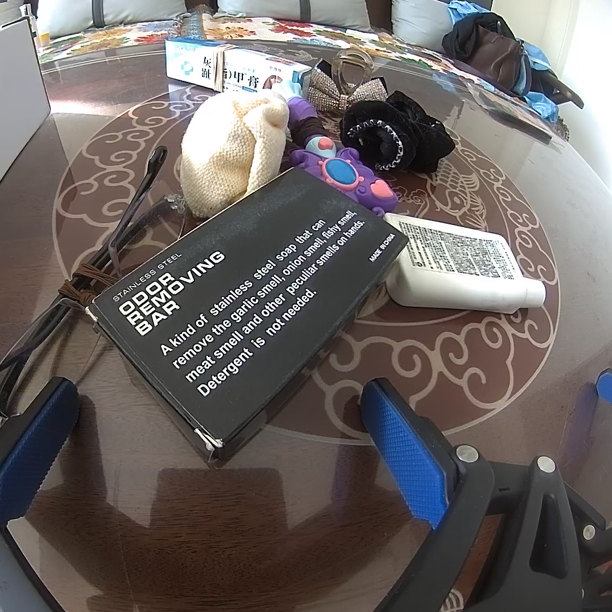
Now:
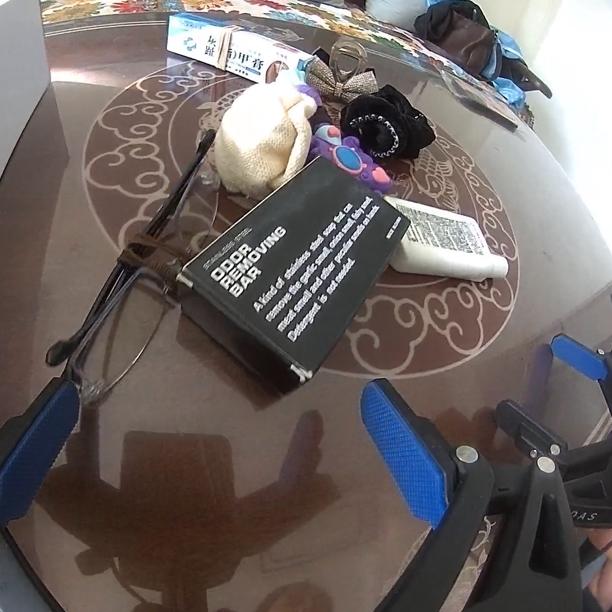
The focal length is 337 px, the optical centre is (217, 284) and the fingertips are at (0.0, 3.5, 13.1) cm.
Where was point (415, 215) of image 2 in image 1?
[424, 234]
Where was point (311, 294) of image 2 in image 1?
[243, 335]
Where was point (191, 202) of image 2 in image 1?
[155, 230]
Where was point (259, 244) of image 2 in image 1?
[185, 273]
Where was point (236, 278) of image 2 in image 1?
[146, 314]
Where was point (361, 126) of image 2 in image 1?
[360, 135]
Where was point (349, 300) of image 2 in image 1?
[300, 344]
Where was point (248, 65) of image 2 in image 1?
[244, 84]
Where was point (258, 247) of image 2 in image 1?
[183, 276]
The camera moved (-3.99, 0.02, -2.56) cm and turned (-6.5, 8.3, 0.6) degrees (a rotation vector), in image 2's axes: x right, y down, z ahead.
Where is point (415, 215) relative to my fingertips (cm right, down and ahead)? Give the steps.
In image 1: (424, 234)
Lens distortion: too large to triangulate
Estimated depth ≈ 17.4 cm
Right of the camera ≈ 11.9 cm
Down from the camera ≈ -4.2 cm
Offset = (right, down, depth) - fingertips = (11.9, -4.2, 17.4) - (0.0, 3.5, 13.1) = (11.9, -7.7, 4.3) cm
Would closing now pinch that exact spot? no
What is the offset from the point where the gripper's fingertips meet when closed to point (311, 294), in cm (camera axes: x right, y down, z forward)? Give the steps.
In image 1: (243, 335)
Lens distortion: small
Corrected for the turn = (243, 335) rotated by (6.5, -8.3, -0.6) degrees = (194, 296)
Parallax in x = 194 - 311 = -117 px
Pixels from centre = 194 - 217 = -23 px
Depth = (focal length * move right - pixels from centre * move ahead) / parallax = (337 * (-3.99) - (-23) * (-2.56)) / (-117) = (-1344.63 - 58.88) / (-117) = -1403.51 / (-117) = 12.0 cm
Right of the camera = (x - centre x) * depth / focal length = (311 - 217) * 12.0 / 337 = 3.3 cm
Down from the camera = (y - centre y) * depth / focal length = (294 - 284) * 12.0 / 337 = 0.4 cm
Offset = (right, down, depth) - fingertips = (3.3, 0.4, 12.0) - (0.0, 3.5, 13.1) = (3.3, -3.1, -1.1) cm
Would closing now pinch that exact spot? no
